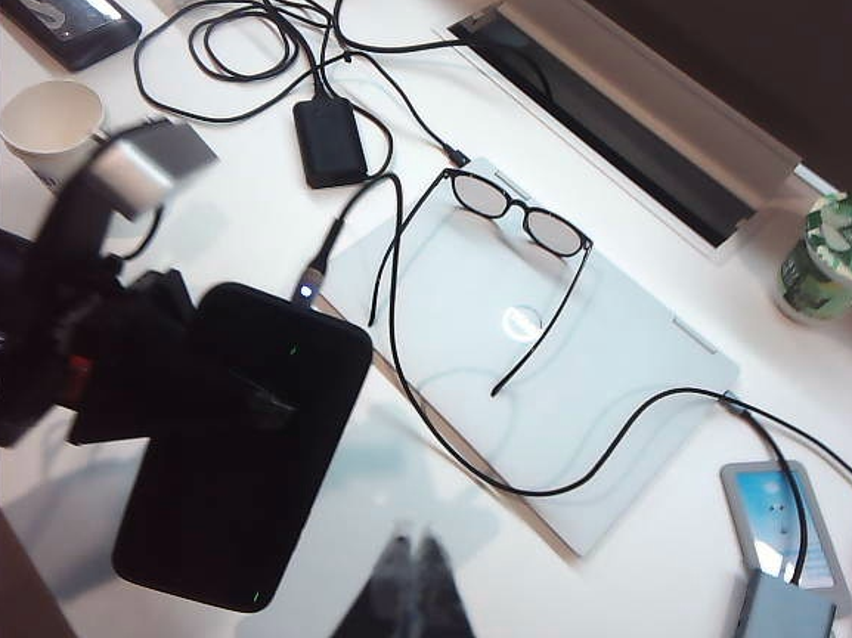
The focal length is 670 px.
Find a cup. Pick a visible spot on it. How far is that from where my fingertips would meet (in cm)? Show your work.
Where the fingertips would meet: pixel (410, 542), depth ≈ 9.6 cm
Cup: pixel (49, 124), depth ≈ 52.2 cm
Ahead = object depth − fingertip depth = 52.2 − 9.6 = 42.6 cm
Right of the fingertips ≈ -32.0 cm
Down from the fingertips ≈ -15.8 cm
Total distance = √(ahead² + right² + down²) = √(42.6² + (-32.0)² + (-15.8)²) = 55.6 cm
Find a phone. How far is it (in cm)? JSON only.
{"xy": [70, 16], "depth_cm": 64.6}
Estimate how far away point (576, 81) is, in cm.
71.9
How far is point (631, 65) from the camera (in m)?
0.694
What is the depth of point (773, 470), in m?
0.512
